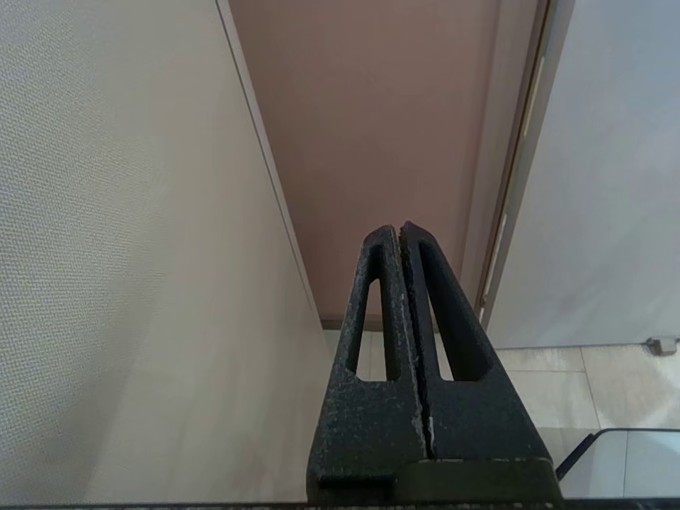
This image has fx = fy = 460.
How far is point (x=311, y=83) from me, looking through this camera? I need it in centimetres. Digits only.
52.4
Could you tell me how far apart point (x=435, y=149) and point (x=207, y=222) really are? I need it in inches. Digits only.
13.4
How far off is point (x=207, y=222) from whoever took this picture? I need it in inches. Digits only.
13.2
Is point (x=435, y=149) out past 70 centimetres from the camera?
No
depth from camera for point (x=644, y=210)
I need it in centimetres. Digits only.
54.3
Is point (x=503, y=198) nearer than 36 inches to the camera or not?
Yes
